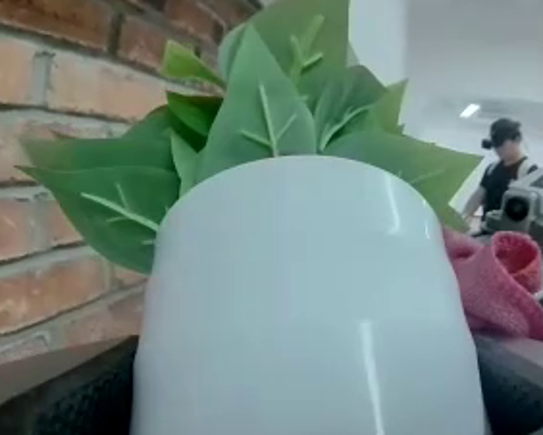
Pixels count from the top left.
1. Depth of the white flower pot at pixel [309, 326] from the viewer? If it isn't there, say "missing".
In camera coordinates, the white flower pot at pixel [309, 326] has a depth of 0.058 metres.
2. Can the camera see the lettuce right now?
no
